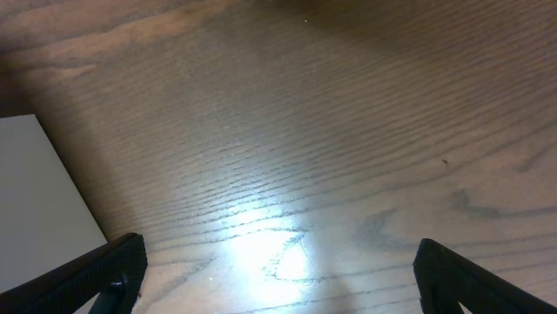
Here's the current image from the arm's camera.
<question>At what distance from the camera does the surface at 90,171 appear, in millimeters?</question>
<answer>Roughly 236 mm</answer>
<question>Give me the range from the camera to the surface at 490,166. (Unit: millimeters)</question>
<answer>Roughly 220 mm</answer>
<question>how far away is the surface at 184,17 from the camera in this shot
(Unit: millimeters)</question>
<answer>Roughly 204 mm</answer>
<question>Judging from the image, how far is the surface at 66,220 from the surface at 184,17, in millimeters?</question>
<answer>Roughly 178 mm</answer>
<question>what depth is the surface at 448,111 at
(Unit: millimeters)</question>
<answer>Roughly 211 mm</answer>
